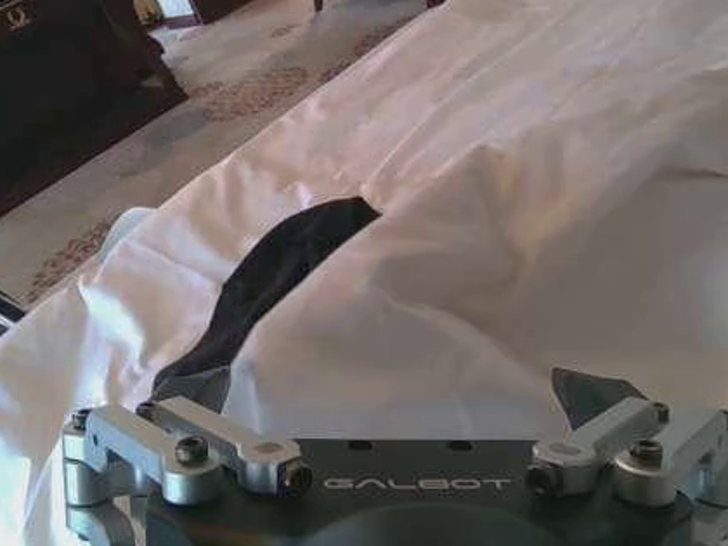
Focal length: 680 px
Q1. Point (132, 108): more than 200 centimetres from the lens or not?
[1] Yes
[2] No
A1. 1

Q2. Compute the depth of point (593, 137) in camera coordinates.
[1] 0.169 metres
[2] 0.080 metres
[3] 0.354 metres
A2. 3

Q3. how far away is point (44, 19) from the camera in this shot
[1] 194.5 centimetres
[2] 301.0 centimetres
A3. 2

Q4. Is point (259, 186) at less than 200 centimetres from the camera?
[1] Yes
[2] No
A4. 1

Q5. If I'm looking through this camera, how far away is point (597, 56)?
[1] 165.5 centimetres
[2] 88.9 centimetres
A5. 2

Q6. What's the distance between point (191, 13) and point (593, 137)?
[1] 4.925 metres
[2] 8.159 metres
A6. 1

